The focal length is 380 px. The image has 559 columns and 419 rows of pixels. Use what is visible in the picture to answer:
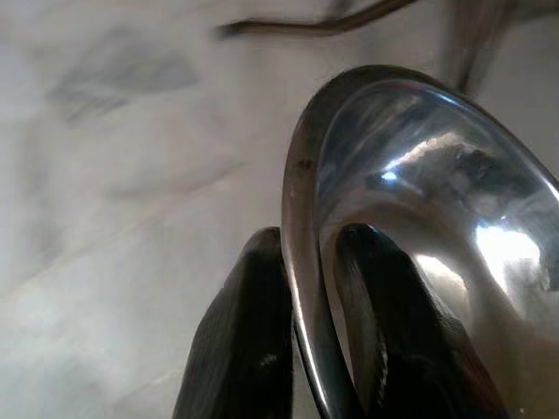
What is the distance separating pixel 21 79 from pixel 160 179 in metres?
0.381

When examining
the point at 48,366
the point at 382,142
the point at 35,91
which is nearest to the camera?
the point at 382,142

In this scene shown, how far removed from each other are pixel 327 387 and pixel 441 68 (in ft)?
3.157

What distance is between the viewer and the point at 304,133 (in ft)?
0.320

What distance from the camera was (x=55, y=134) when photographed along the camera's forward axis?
0.827 meters

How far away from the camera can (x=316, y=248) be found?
0.078 m

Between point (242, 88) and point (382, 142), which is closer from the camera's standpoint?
point (382, 142)

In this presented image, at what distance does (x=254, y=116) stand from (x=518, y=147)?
72.0cm

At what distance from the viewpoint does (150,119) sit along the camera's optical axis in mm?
835

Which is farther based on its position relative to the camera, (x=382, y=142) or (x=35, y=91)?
(x=35, y=91)

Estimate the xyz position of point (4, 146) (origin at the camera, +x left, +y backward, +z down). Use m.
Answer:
(0.588, -0.821, -0.135)

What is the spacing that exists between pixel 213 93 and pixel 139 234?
0.346 meters

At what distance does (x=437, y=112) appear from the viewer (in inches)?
6.24

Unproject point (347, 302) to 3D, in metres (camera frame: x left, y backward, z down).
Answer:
(-0.014, -0.079, 0.020)

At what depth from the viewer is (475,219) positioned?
18.1 centimetres

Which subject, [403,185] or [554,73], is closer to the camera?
[403,185]

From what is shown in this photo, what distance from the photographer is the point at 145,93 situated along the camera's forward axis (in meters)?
0.841

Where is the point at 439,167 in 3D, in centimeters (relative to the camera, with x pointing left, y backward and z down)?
(-7.4, -17.4, -1.9)

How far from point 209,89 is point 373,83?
0.782 metres

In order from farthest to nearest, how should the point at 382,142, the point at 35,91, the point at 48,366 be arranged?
the point at 35,91
the point at 48,366
the point at 382,142

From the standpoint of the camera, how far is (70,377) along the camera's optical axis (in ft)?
2.114

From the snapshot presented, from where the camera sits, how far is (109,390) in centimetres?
64.6

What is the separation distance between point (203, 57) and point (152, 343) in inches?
24.04
